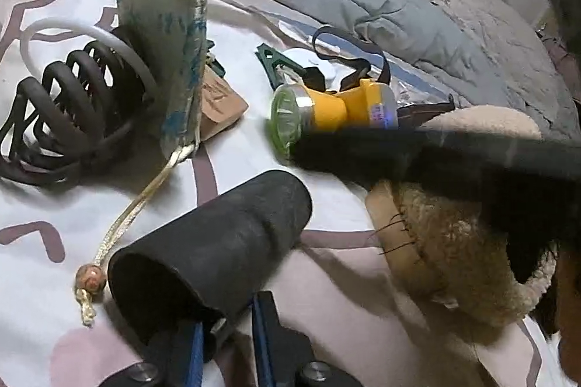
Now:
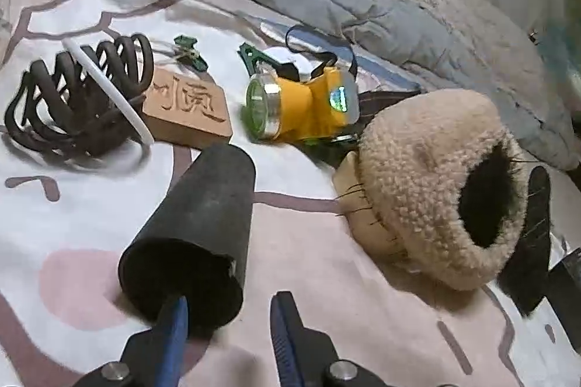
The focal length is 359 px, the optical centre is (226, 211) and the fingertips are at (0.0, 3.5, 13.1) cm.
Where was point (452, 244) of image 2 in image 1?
[490, 277]
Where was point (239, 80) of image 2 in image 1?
[259, 88]
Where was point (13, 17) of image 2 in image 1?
[2, 16]
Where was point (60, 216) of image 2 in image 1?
[67, 283]
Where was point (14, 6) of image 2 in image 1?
[4, 3]
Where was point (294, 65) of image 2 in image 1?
[318, 70]
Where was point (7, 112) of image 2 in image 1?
out of view
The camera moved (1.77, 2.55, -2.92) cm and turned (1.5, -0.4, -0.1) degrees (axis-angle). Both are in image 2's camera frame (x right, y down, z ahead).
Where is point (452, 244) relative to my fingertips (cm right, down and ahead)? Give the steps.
Match in image 1: (490, 277)
Lens distortion: too large to triangulate
Depth by eye ~ 17.8 cm
Right of the camera ~ 13.2 cm
Down from the camera ~ 2.0 cm
From the fingertips = (right, down, depth) - fingertips = (13.2, 2.0, 17.8) - (0.0, 3.5, 13.1) = (13.2, -1.5, 4.7) cm
If I closed now, would that point be between the fingertips? no
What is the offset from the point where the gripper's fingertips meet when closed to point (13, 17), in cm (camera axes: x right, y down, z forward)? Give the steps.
Match in image 1: (2, 16)
Lens distortion: too large to triangulate
Depth by eye ~ 21.3 cm
Right of the camera ~ -16.6 cm
Down from the camera ~ -15.2 cm
From the fingertips = (right, down, depth) - fingertips = (-16.6, -15.2, 21.3) - (0.0, 3.5, 13.1) = (-16.6, -18.7, 8.2) cm
If I closed now, would that point be between the fingertips? no
